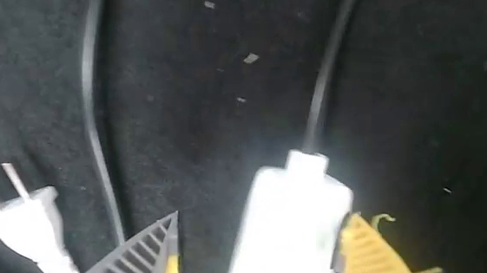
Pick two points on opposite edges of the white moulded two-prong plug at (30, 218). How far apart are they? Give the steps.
Physical size ~ 2.3 cm
Edge pixels: (9, 246), (55, 189)
Size in the image = sqrt((55 - 9)**2 + (246 - 189)**2) = 73 px
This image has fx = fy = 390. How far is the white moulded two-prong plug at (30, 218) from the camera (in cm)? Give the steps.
Depth = focal length * physical size / size in the image = 390 * 2.3 / 73 = 12.3 cm
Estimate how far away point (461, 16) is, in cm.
11.0
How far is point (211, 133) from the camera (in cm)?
12.3
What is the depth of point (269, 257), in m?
0.12
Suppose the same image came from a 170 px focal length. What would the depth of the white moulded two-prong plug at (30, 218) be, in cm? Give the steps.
Depth = focal length * physical size / size in the image = 170 * 2.3 / 73 = 5.4 cm
